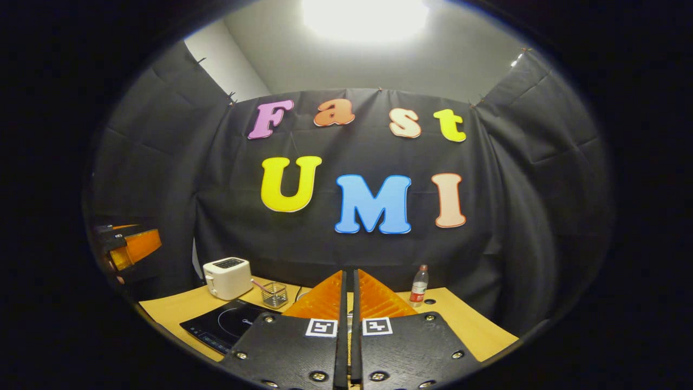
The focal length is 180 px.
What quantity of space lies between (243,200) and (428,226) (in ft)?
3.167

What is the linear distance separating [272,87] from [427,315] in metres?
3.313

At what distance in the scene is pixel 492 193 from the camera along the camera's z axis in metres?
0.689

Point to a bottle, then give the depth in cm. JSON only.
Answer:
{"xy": [417, 286], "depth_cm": 56.7}

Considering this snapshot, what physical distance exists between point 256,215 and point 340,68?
246.6 centimetres

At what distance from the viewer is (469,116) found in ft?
2.748

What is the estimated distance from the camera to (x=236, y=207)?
820 millimetres

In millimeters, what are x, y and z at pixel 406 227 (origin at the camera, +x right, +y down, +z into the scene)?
(273, 150, 763)

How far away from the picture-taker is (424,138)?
2.769 ft

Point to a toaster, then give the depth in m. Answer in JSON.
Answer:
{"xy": [227, 278], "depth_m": 0.454}

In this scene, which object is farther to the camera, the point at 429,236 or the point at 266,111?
the point at 266,111

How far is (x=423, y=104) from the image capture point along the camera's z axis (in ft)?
2.968

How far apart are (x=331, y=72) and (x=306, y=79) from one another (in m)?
0.424

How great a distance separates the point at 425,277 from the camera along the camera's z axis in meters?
0.571

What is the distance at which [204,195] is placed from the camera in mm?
790

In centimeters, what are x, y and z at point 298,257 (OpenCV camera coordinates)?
(-24.1, 31.8, 77.7)

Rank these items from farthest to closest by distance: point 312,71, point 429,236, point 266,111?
point 312,71 > point 266,111 > point 429,236

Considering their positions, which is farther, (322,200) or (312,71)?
(312,71)

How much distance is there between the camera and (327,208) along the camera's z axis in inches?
32.00

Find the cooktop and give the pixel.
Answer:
(224, 325)
